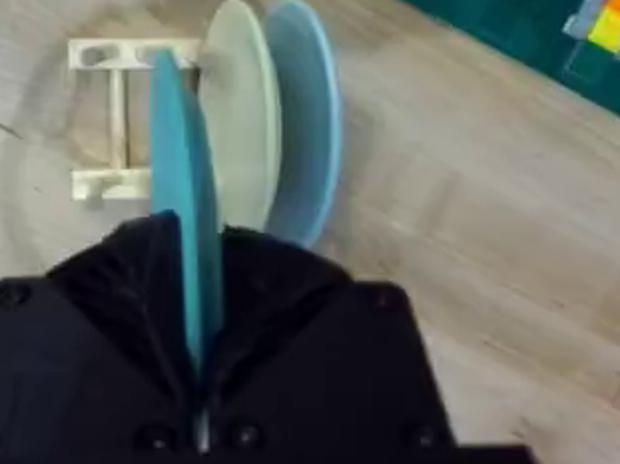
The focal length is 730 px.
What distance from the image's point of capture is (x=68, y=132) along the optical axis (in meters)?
0.37

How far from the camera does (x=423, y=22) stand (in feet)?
1.32

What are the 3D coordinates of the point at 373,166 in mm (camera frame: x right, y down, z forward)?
(34, -37, 414)

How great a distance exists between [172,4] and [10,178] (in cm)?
12.5

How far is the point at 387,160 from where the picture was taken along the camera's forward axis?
415 mm

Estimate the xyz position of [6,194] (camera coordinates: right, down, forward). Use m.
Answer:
(-0.161, -0.020, 0.369)

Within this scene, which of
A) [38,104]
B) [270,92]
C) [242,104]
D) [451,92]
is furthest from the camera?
[451,92]

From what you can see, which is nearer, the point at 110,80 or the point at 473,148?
the point at 110,80

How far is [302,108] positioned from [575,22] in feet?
0.47

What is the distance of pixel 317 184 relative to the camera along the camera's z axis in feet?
0.95

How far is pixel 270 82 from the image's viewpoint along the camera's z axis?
28.6 centimetres

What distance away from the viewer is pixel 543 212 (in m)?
0.45

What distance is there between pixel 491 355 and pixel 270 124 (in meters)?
0.24

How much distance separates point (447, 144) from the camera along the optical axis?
42.1 centimetres

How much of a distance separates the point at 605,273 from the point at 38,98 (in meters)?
0.34

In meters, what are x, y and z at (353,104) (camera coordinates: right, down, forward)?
(0.023, -0.070, 0.403)

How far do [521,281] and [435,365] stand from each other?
70 millimetres

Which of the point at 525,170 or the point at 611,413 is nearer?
the point at 525,170

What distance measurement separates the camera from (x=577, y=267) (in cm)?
45.9

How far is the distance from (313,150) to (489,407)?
0.24 meters

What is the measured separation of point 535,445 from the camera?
1.579 ft

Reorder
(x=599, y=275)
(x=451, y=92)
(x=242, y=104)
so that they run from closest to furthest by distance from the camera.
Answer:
(x=242, y=104), (x=451, y=92), (x=599, y=275)
